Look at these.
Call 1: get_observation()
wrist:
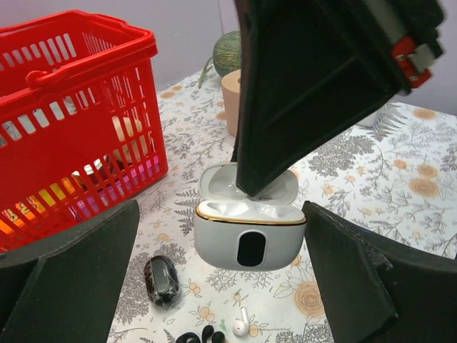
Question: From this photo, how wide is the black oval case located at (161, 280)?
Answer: 3.9 cm

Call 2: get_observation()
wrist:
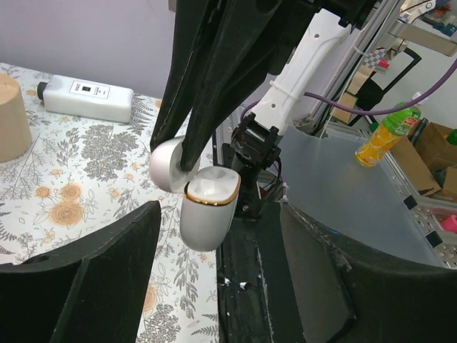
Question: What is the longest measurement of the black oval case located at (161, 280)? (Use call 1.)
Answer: 6.4 cm

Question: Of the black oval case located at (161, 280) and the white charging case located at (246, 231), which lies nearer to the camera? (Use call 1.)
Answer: The white charging case

